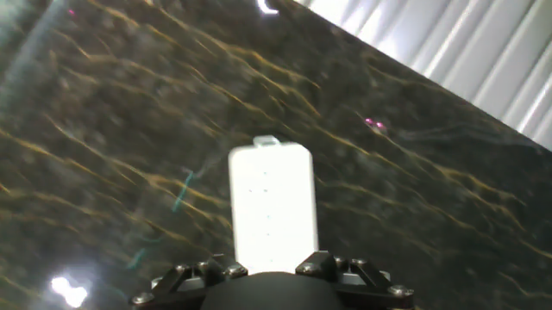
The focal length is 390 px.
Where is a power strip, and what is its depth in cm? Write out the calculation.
Pixel: (271, 164)
Opposite edges: (232, 207), (314, 202)
Span in the image = √((314 − 232)² + (207 − 202)²) = 82 px
Physical span ≈ 7.6 cm
Depth = focal length × physical span / span in the image = 390 × 7.6 / 82 = 36.1 cm
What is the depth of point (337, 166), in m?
0.396
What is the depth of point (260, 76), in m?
0.383
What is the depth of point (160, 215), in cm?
37.9
